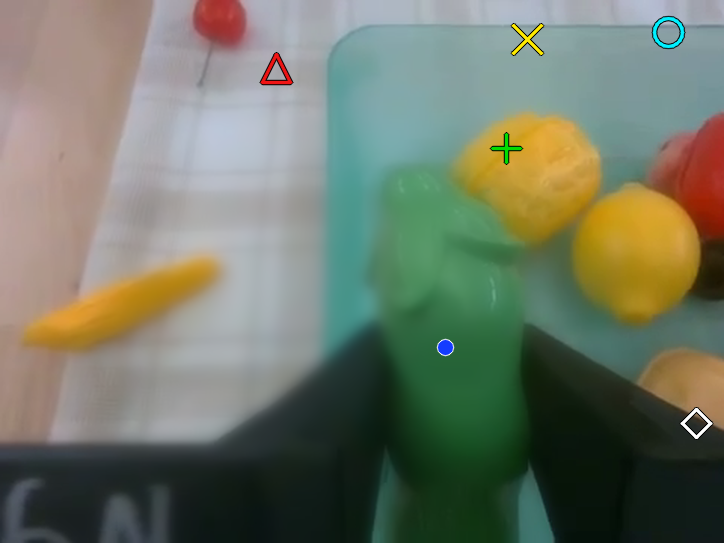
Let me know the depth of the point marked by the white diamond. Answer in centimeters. It's 5.8 cm away.
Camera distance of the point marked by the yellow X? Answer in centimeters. Looks like 16.7 cm.
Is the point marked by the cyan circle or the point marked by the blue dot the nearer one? The point marked by the blue dot is in front.
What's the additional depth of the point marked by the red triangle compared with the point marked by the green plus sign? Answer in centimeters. I'd say 8.0 cm.
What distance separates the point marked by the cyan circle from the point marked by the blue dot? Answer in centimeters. Approximately 16.0 cm.
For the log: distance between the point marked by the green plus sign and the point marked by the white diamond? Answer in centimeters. Somewhere around 13.3 cm.
